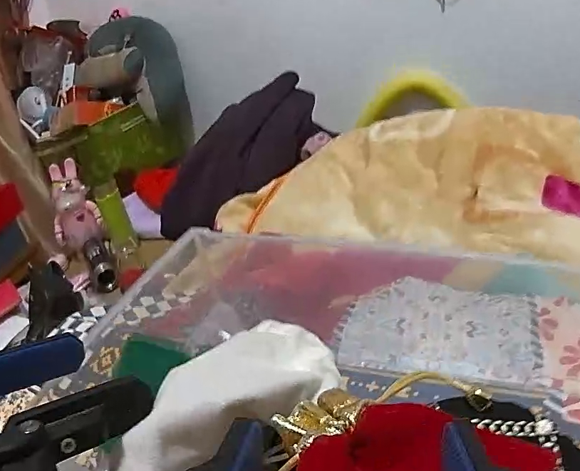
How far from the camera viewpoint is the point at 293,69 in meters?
1.537

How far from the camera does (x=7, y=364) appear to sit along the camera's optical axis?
0.503ft

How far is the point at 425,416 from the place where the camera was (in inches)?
5.31

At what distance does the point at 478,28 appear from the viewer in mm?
1204

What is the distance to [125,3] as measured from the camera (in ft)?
5.313

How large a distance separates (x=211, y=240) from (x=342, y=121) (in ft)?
4.566

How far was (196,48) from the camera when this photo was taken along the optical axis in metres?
1.631

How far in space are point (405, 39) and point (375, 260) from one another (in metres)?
1.329

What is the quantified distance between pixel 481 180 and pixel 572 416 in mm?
489

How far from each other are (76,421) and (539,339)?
0.211 m

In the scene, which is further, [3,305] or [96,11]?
[96,11]

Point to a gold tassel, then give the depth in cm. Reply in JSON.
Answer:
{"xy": [323, 411], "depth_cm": 14.2}

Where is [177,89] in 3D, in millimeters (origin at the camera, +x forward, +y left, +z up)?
(1650, 452, 589)

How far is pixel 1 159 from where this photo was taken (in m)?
1.505

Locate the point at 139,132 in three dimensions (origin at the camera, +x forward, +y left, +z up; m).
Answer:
(1.608, 0.581, 0.411)

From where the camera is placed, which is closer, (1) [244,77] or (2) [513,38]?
(2) [513,38]

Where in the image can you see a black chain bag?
(540, 432)

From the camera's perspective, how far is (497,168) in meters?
0.612

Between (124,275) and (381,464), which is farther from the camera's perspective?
(124,275)
